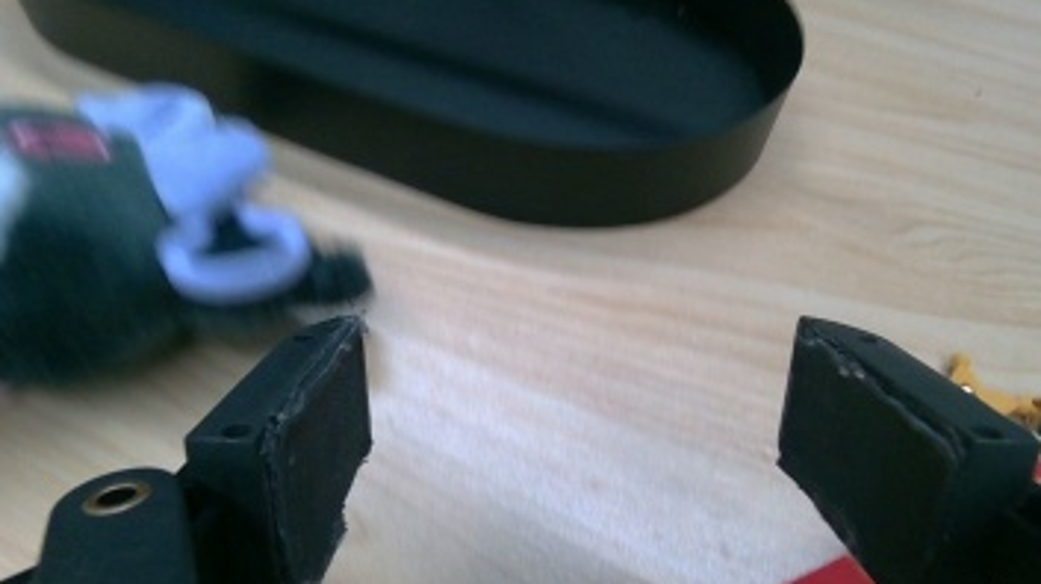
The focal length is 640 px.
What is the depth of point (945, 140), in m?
0.229
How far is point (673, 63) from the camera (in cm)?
24.2
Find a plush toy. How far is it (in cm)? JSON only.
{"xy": [92, 249], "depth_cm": 11.8}
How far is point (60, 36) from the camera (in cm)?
21.4
